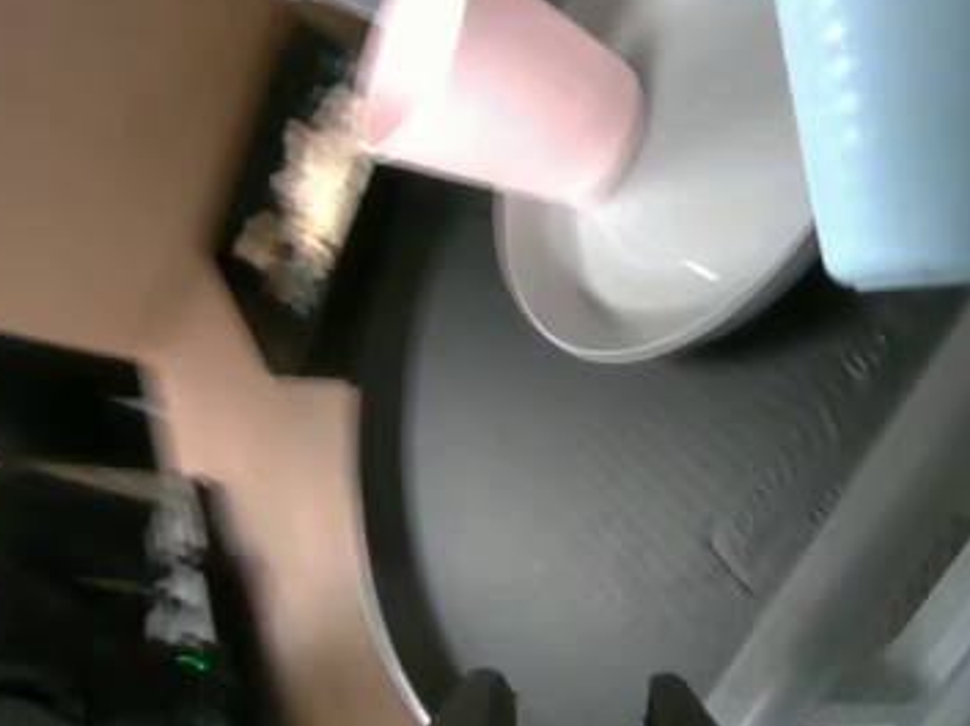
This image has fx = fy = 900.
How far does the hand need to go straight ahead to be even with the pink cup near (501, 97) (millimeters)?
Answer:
Along where the gripper points, the separation between its tips and the pink cup near (501, 97) is 226 millimeters.
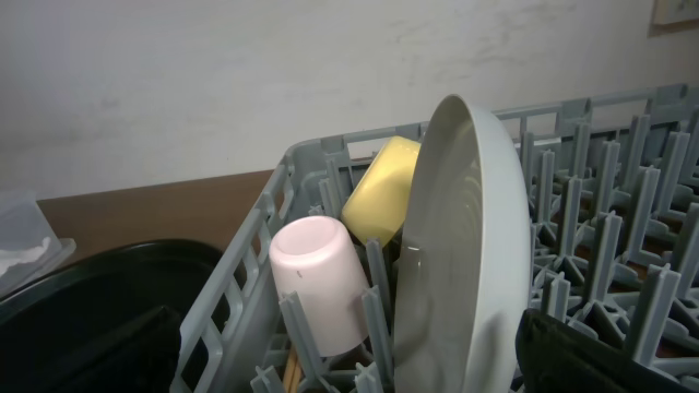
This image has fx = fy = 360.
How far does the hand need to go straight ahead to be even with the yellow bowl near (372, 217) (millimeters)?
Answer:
Along where the gripper points, the separation between its tips and the yellow bowl near (372, 217) is 192 millimeters.
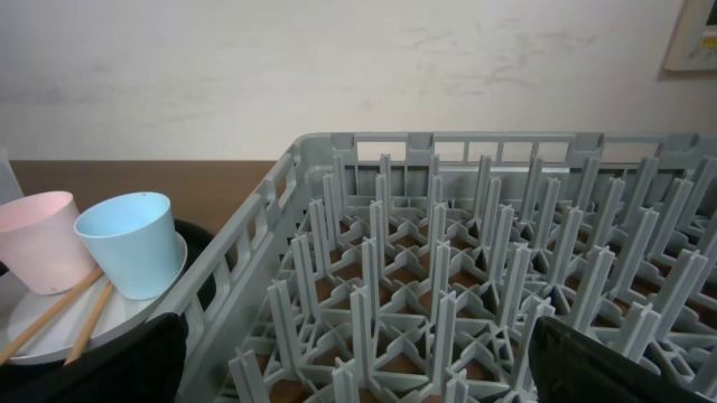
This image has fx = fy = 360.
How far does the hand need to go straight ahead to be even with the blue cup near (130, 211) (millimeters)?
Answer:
Along where the gripper points, the separation between its tips and the blue cup near (130, 211) is 242 millimeters.
